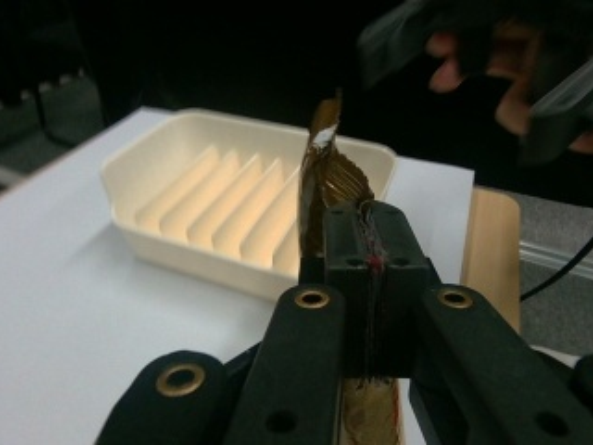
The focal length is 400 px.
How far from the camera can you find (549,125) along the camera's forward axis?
0.122 metres

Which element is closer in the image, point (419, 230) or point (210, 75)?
point (419, 230)

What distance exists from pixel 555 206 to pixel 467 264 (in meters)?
1.354

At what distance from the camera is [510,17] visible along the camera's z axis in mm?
184

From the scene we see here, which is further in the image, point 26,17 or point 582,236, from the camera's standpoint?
point 26,17

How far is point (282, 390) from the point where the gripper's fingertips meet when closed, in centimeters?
6.5

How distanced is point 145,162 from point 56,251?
0.407ft

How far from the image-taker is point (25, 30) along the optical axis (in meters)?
2.096

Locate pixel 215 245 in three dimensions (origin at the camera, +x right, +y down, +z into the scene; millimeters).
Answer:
(-64, 19, 328)

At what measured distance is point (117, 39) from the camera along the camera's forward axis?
4.374 feet

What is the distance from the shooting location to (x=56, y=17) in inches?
85.95

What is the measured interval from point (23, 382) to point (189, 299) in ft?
0.416

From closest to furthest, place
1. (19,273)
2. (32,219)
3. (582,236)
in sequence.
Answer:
(19,273)
(32,219)
(582,236)

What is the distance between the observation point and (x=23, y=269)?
38.6cm

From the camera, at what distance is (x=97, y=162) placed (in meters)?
0.529

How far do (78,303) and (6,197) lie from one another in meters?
0.211

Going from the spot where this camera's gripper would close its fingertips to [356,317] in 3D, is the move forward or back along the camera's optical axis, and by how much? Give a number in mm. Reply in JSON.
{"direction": "back", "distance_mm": 34}

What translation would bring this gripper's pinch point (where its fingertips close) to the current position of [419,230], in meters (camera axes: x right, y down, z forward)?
(0.112, 0.001, 0.302)

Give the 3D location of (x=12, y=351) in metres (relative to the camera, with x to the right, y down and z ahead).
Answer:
(-0.217, 0.099, 0.320)

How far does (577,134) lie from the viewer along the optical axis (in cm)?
13.0

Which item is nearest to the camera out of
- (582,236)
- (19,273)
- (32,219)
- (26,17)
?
(19,273)

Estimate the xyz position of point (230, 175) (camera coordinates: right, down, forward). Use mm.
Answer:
(-66, -48, 411)

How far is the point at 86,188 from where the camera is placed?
1.588 ft

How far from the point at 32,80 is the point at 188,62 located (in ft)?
4.492

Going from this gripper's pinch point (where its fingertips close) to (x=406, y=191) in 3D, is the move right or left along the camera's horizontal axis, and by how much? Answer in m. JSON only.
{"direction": "right", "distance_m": 0.113}

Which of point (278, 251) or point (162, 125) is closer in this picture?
point (278, 251)

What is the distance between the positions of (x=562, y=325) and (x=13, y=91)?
2.621m
